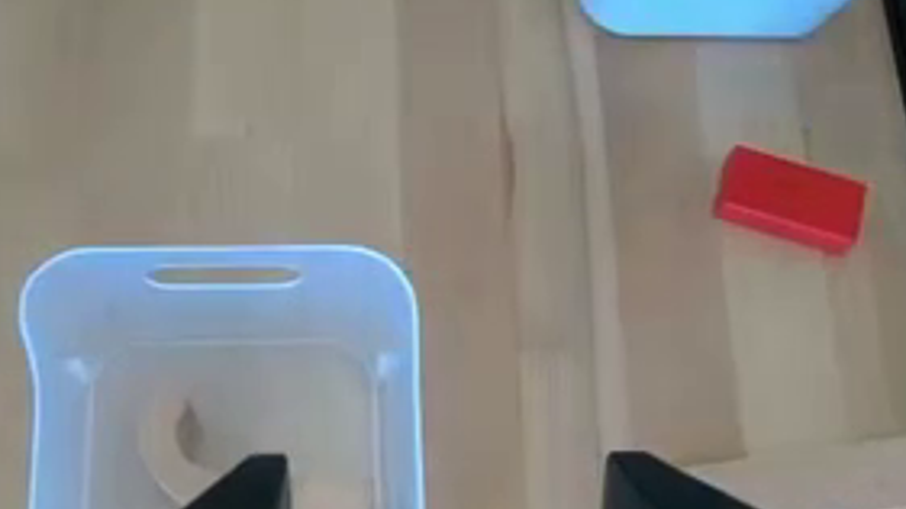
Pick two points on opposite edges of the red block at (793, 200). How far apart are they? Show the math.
Actual size ≈ 6.1 cm
Endpoints: (723, 179), (859, 221)
Apparent size = √((859 − 723)² + (221 − 179)²) = 142 px
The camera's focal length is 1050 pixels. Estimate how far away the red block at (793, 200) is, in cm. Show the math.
Depth = focal length × actual size ÷ apparent size = 1050 × 6.1 ÷ 142 = 45.1 cm
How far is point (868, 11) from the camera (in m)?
0.508
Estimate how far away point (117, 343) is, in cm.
43.6
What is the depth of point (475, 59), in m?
0.492
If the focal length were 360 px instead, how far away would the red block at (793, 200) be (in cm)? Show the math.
Depth = focal length × actual size ÷ apparent size = 360 × 6.1 ÷ 142 = 15.5 cm
